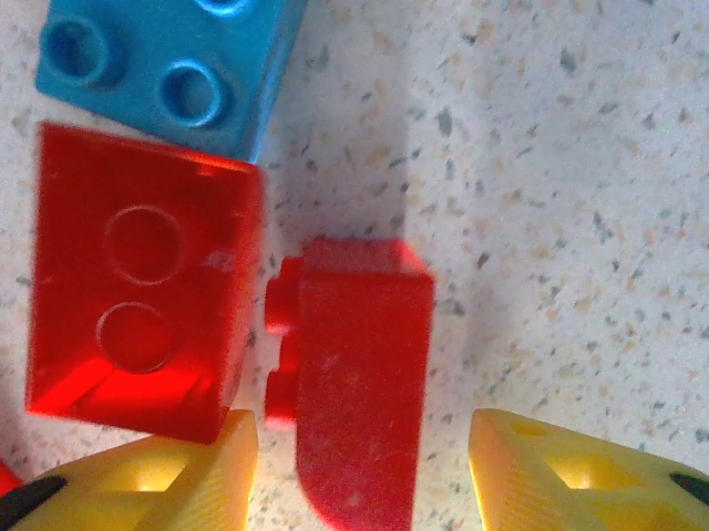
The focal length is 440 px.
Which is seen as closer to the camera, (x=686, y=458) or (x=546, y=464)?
(x=546, y=464)

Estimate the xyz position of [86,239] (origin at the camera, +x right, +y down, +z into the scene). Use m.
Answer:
(-0.041, -0.005, 0.065)

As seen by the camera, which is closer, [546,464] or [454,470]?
[546,464]

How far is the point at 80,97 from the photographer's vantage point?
6.4 cm

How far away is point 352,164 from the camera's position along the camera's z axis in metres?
0.087

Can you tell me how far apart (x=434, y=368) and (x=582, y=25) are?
7.5 cm

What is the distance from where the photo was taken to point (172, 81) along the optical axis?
63 millimetres

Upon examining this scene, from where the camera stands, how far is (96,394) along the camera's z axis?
7.0cm

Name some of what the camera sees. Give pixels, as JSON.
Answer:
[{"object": "see-through red lego", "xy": [139, 321]}]

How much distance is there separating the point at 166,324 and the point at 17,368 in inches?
2.12

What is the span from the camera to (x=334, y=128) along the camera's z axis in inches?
3.36

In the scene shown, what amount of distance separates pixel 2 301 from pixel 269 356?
57mm

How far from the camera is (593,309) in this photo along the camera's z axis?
0.313 ft

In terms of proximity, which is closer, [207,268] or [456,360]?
[207,268]

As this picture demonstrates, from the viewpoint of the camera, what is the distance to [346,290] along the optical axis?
61mm

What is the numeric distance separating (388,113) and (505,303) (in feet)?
0.155

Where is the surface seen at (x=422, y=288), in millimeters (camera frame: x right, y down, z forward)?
(9, 3, 61)

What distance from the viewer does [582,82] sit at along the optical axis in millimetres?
85
